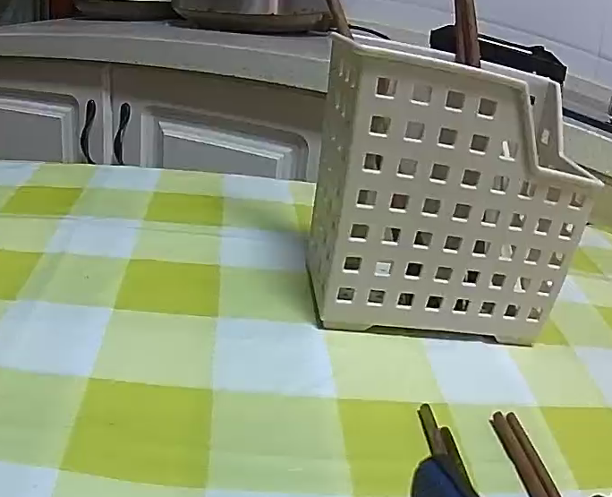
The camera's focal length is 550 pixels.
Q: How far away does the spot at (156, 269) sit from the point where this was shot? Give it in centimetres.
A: 32.8
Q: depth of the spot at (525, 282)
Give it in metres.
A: 0.300
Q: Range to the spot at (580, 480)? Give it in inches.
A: 8.8
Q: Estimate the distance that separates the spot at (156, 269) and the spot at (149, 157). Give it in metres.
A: 0.518
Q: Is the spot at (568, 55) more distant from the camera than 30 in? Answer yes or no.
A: Yes
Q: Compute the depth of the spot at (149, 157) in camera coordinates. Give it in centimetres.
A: 80.3
